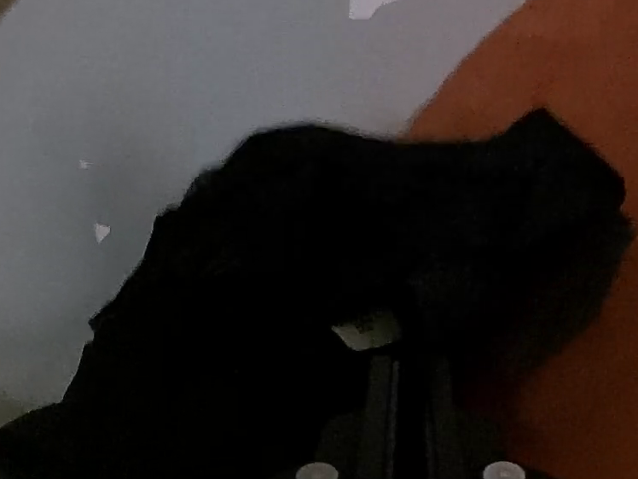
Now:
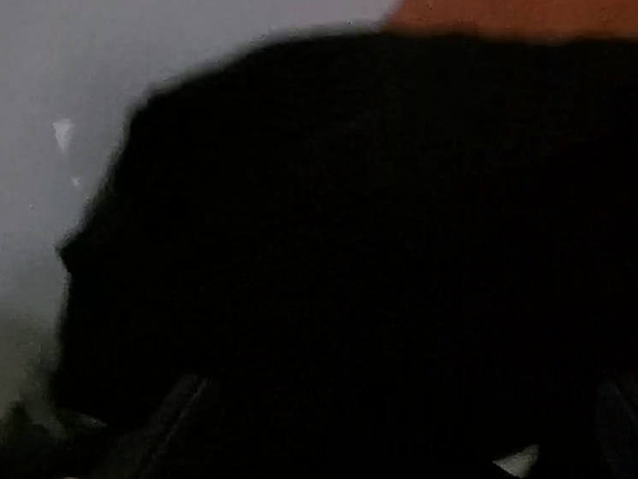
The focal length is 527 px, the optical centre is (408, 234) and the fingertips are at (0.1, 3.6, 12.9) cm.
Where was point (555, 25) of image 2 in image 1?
[577, 123]
